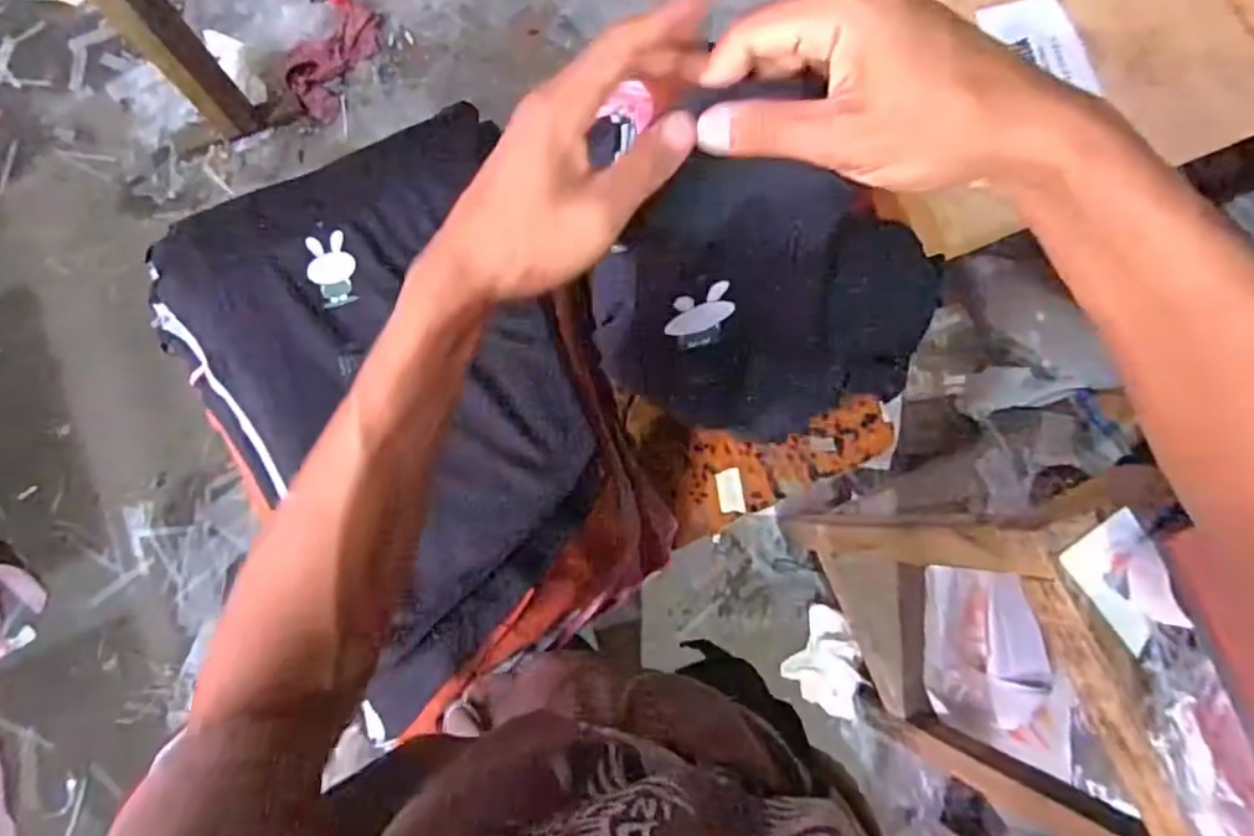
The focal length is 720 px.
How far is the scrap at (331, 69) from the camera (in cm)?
166.7
